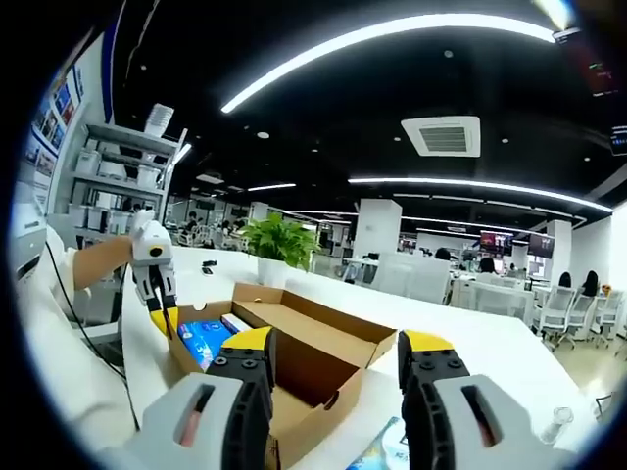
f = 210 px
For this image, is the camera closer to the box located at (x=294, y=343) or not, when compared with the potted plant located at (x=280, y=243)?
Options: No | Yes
Yes
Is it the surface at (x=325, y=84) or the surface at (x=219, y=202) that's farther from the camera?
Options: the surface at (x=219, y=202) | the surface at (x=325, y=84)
the surface at (x=219, y=202)
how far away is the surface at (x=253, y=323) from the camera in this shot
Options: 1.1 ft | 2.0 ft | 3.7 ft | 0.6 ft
1.1 ft
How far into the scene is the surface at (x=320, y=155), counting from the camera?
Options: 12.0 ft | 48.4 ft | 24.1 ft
12.0 ft
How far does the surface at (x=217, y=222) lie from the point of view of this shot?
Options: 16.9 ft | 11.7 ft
16.9 ft
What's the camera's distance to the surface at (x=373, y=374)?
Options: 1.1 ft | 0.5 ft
1.1 ft
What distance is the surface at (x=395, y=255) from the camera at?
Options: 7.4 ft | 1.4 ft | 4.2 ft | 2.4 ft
4.2 ft
